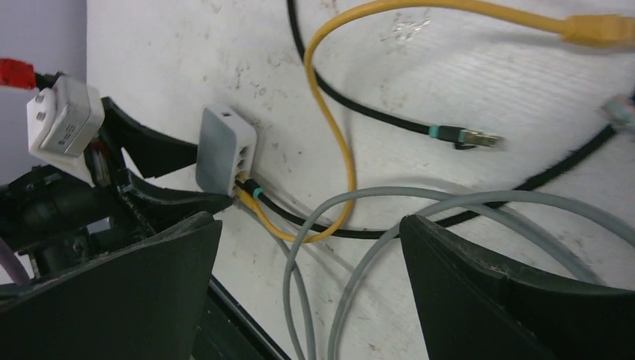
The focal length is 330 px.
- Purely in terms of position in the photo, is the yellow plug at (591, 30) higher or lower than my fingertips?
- higher
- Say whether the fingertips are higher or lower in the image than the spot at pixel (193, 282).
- higher
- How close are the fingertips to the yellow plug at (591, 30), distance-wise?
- about 16.2 cm
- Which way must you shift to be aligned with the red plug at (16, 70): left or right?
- left
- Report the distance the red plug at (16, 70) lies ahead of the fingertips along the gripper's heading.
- about 11.4 cm
